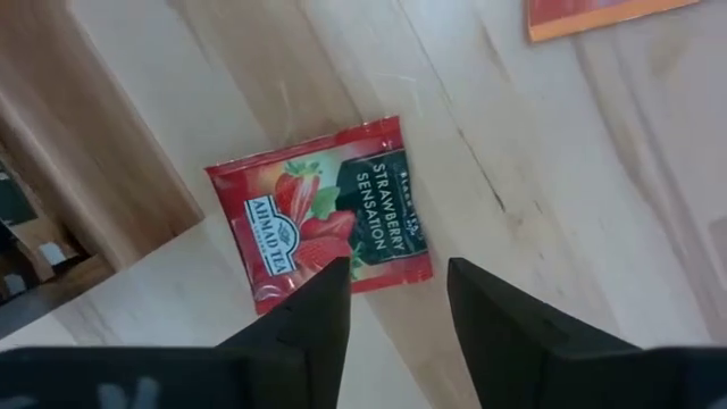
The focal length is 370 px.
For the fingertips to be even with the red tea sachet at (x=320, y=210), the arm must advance 38 millimetres.
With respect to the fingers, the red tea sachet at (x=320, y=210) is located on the left.
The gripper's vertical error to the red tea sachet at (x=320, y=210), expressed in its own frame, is 4 millimetres up.
